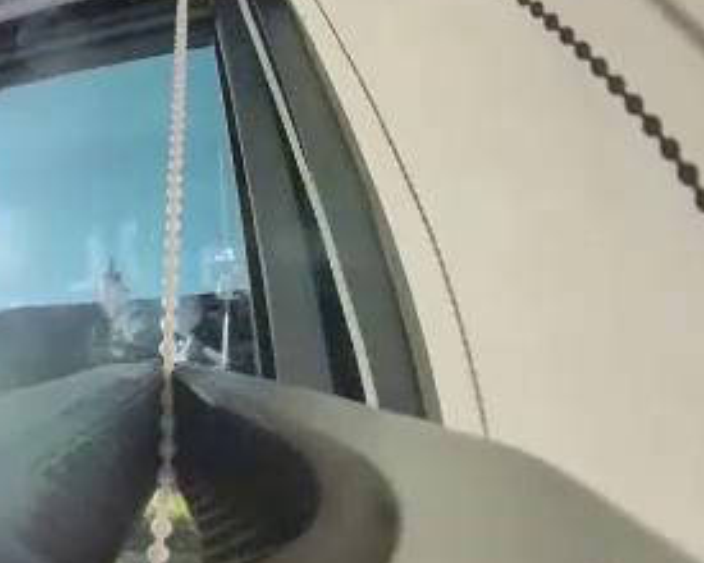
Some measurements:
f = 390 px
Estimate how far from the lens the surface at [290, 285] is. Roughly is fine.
262 mm
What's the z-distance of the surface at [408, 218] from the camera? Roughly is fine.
214 mm
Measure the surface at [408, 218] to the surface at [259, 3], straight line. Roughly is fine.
297 mm
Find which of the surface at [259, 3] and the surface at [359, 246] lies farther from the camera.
the surface at [259, 3]
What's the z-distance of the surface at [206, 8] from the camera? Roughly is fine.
389 mm
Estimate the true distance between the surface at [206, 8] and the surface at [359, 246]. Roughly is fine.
389 mm
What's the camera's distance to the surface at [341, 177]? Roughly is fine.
264 mm
